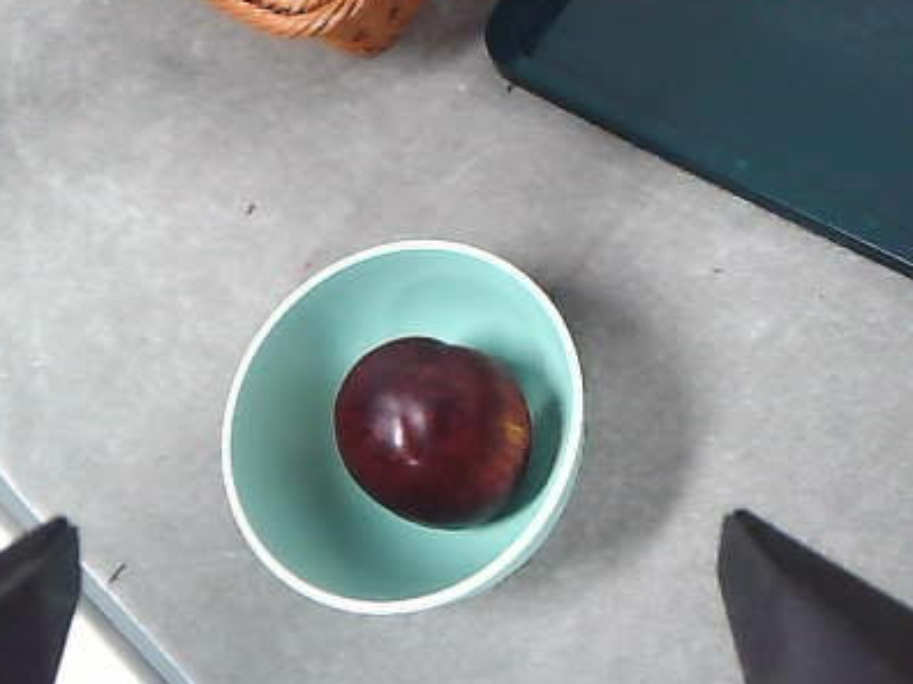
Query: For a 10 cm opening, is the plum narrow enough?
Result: yes
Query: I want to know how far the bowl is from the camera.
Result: 35.1 cm
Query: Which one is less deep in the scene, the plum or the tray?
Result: the plum
